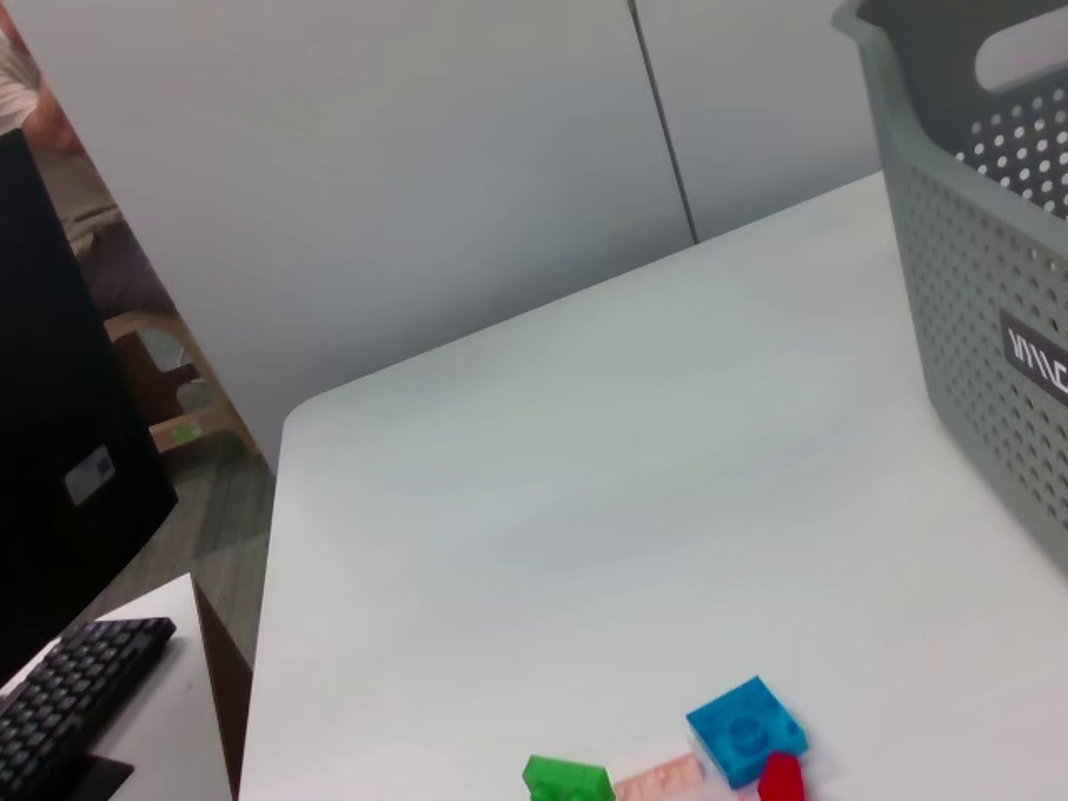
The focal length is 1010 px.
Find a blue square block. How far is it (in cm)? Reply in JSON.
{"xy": [743, 726], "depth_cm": 36.5}
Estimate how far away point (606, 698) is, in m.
0.41
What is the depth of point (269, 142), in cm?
72.8
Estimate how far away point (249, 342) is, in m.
0.80
